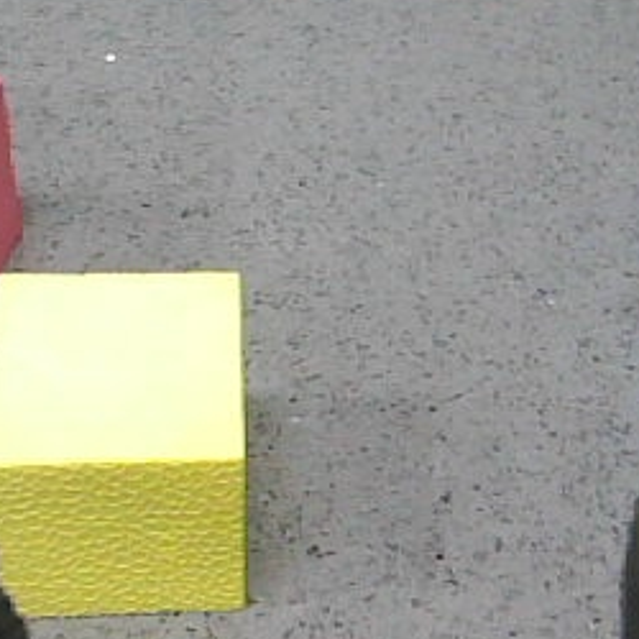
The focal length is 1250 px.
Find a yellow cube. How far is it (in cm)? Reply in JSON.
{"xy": [108, 438], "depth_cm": 27.6}
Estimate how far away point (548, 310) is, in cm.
40.4
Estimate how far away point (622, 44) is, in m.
0.52
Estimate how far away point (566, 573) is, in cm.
33.2
